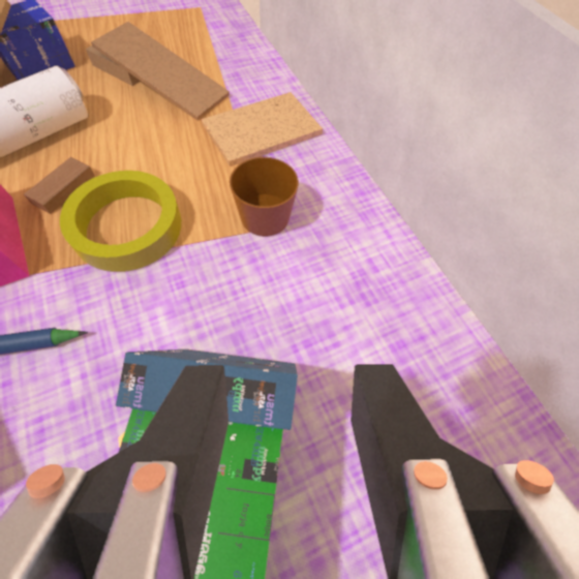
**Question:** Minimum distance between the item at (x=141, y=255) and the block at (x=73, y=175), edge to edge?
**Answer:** About 0.9 in.

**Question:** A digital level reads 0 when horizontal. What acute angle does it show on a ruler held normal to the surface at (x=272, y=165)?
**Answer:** About 7 degrees.

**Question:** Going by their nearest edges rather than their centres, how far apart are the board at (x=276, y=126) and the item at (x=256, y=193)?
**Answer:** About 2.1 in.

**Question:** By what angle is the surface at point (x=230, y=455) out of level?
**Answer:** About 0 degrees.

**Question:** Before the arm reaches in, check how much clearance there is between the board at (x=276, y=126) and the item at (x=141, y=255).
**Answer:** About 2.9 in.

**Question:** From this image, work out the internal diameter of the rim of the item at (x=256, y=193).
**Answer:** About 2.3 in.

